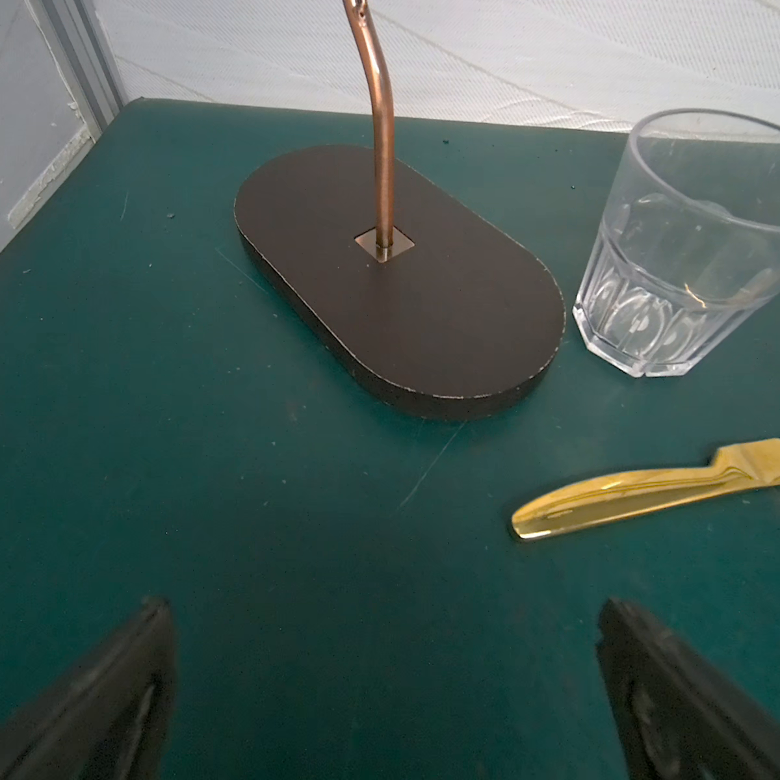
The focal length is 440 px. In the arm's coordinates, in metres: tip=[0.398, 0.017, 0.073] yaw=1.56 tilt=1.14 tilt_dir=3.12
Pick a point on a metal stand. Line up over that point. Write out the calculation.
Metal stand: pixel (398, 303)
Going straight down, the gripper lands at: (391, 670)
Error right in the picture ≈ 0.003 m
Error up in the picture ≈ 0.143 m
Picture right, in the arm's axes = (cos(yaw), sin(yaw)) = (cos(1.56), sin(1.56)) = (0.011, 1.000)
Picture up, in the arm's axes = (-sin(yaw), cos(yaw)) = (-1.000, 0.011)
Move = error right * picture right + error up * picture up = 0.003 * (0.011, 1.000) + 0.143 * (-1.000, 0.011) = (-0.143, 0.005) m
Goal = tip + move = (0.398, 0.017) + (-0.143, 0.005) = (0.255, 0.022) m
Distance to move = sqrt((-0.143)^2 + 0.005^2) = 0.143 m
Lined up already (within 0.02 m)? 0.143 >= 0.02, so no
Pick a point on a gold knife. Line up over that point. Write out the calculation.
Gold knife: pixel (736, 479)
Going straight down, the gripper lands at: (391, 670)
Error right in the picture ≈ 0.147 m
Error up in the picture ≈ 0.065 m
Picture right, in the arm's axes = (cos(yaw), sin(yaw)) = (cos(1.56), sin(1.56)) = (0.011, 1.000)
Picture up, in the arm's axes = (-sin(yaw), cos(yaw)) = (-1.000, 0.011)
Move = error right * picture right + error up * picture up = 0.147 * (0.011, 1.000) + 0.065 * (-1.000, 0.011) = (-0.063, 0.148) m
Goal = tip + move = (0.398, 0.017) + (-0.063, 0.148) = (0.335, 0.165) m
Distance to move = sqrt((-0.063)^2 + 0.148^2) = 0.161 m
Lined up already (within 0.02 m)? 0.161 >= 0.02, so no
